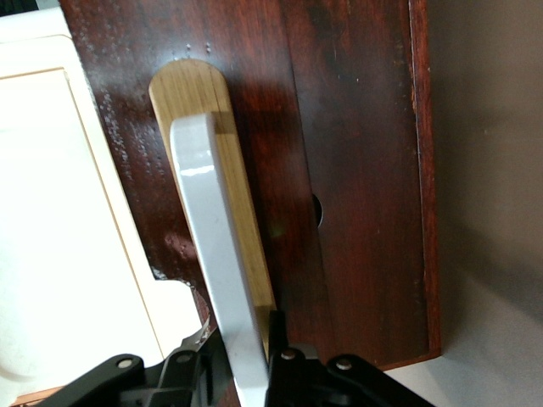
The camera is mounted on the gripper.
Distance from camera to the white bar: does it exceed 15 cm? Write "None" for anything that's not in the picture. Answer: no
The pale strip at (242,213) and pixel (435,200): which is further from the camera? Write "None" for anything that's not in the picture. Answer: pixel (435,200)
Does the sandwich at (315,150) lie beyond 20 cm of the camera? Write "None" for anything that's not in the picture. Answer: None
